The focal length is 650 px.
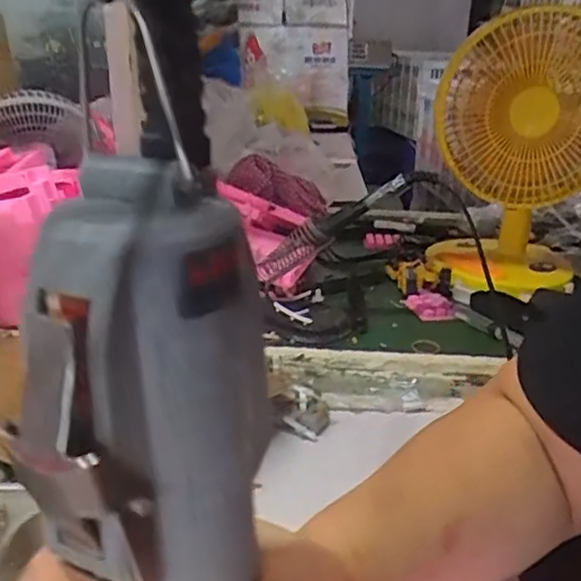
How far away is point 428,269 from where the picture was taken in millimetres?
835

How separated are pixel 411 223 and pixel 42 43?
54.71 inches

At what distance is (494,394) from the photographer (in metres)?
0.357

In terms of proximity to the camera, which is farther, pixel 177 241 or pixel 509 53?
pixel 509 53

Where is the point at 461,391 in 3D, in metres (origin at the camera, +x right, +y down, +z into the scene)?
(0.157, 0.093, 0.589)

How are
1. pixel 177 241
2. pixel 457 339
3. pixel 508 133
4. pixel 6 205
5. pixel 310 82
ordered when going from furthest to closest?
pixel 310 82 > pixel 508 133 > pixel 457 339 > pixel 6 205 > pixel 177 241

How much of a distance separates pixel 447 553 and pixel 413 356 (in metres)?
0.384

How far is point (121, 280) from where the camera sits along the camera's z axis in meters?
0.096

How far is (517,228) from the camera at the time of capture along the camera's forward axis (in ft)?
2.913

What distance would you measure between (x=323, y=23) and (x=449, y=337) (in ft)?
4.908

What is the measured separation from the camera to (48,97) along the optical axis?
1187 mm

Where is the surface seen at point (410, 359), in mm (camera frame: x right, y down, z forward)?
(116, 67, 621)

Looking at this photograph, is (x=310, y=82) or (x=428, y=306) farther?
(x=310, y=82)

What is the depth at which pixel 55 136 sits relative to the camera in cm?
124.3

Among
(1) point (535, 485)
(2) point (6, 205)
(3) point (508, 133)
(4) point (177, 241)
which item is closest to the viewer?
(4) point (177, 241)

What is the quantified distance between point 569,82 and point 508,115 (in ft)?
0.236

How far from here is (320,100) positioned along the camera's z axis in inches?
78.56

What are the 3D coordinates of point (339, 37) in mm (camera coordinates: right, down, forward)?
(153, -783, 2062)

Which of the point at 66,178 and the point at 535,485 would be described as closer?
the point at 535,485

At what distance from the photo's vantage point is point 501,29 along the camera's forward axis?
2.359ft

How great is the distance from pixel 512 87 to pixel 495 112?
0.101 feet

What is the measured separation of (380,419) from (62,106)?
3.051 ft

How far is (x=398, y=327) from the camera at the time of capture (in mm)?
720
